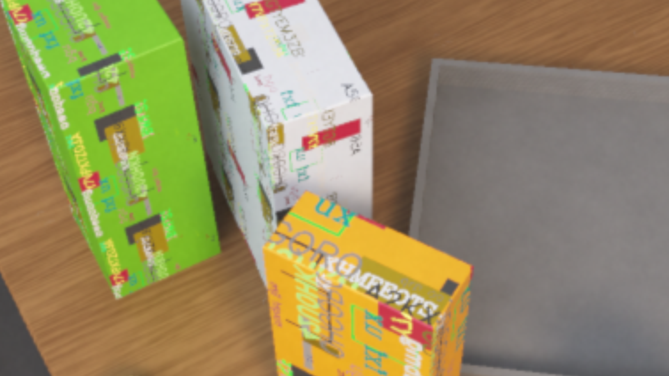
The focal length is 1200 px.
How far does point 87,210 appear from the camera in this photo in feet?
2.264

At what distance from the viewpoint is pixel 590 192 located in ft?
2.647

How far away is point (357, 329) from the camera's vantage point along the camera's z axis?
0.581m

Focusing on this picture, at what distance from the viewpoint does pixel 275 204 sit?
2.092ft

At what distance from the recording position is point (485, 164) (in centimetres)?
82.4

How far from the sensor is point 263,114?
59.4 cm
